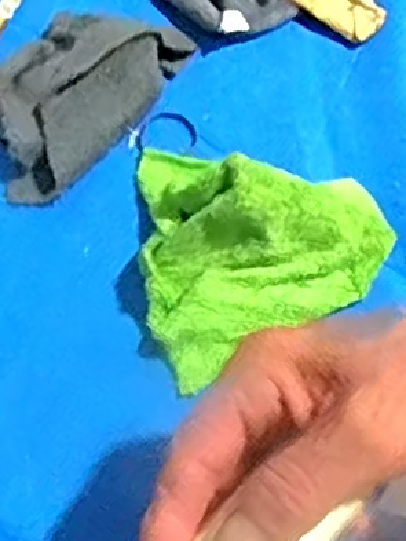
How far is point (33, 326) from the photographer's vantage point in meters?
0.383

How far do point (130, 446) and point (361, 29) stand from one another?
0.243m

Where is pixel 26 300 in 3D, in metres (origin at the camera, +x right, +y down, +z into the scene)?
(-0.082, 0.015, 0.389)

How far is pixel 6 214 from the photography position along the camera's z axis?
409 millimetres

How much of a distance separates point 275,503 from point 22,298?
0.632 ft

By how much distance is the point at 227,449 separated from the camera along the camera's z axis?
25.9 cm

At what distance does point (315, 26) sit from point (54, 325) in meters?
0.208

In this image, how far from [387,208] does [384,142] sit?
37 mm

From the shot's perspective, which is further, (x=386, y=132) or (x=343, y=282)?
(x=386, y=132)

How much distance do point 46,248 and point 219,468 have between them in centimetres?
17.9

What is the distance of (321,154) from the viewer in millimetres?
410

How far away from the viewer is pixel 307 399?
0.852 ft

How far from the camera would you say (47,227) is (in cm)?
40.4

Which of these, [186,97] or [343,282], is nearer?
[343,282]

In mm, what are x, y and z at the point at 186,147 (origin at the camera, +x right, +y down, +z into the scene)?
(-8, -60, 421)

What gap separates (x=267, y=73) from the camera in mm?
436

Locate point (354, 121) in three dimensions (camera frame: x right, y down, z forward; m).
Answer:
(0.076, -0.073, 0.418)

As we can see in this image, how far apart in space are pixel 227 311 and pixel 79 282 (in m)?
0.074

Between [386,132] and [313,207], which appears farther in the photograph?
[386,132]

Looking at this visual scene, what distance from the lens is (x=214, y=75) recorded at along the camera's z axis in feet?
1.434

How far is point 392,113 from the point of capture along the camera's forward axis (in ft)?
1.363
